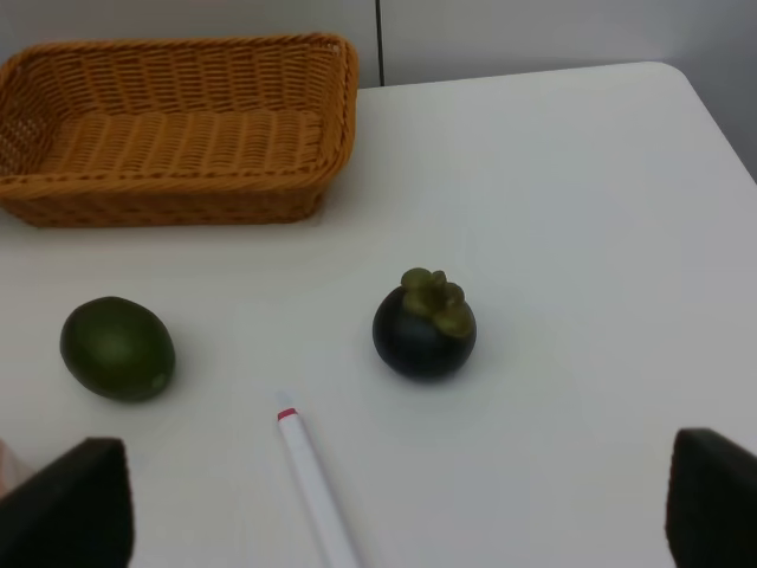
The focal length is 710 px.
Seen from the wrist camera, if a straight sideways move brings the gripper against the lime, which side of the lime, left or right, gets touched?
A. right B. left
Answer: A
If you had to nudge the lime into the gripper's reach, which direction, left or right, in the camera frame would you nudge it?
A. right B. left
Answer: A
